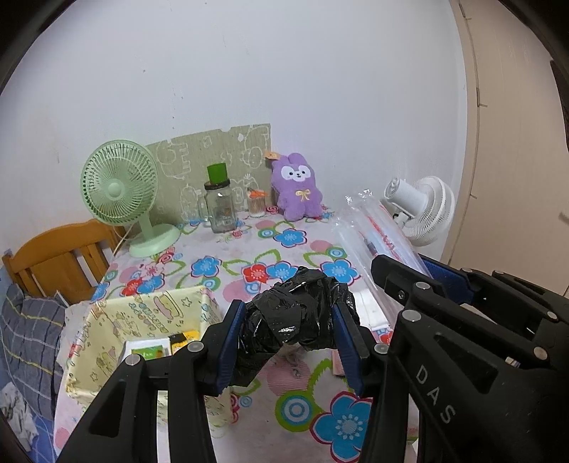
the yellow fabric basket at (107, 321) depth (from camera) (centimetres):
24
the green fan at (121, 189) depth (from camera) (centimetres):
38
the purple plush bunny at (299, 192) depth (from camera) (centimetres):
62
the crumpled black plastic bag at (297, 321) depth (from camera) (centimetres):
10
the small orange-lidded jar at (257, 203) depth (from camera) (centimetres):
65
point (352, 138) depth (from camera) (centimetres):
71
